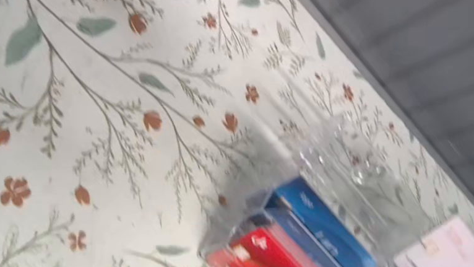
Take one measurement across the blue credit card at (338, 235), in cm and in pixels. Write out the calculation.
Real size ≈ 9.0 cm
Endpoints: (277, 187), (376, 266)
Size in the image = √((376 - 277)² + (266 - 187)²) = 127 px
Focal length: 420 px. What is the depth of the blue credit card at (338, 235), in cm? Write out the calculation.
Depth = focal length · real size / size in the image = 420 · 9.0 / 127 = 29.8 cm
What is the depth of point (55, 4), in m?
0.289
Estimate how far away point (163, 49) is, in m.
0.333
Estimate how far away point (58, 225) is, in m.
0.252
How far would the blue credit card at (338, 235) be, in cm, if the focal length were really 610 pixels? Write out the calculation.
Depth = focal length · real size / size in the image = 610 · 9.0 / 127 = 43.2 cm
